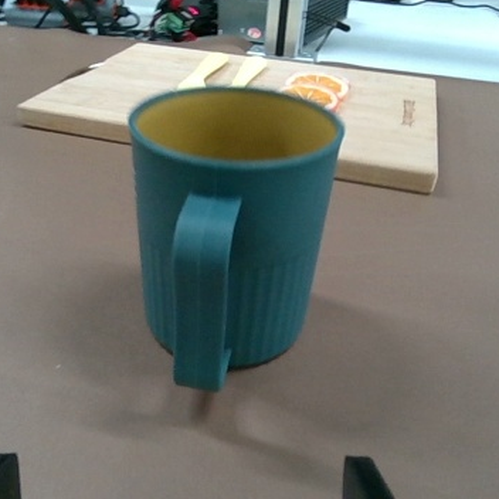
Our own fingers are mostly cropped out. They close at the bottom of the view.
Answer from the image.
forward reach from the gripper tips to the cup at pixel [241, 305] = 0.053 meters
up/down move to align with the cup (tool frame) = 0.048 meters up
sideways move to the cup = 0.020 meters to the right
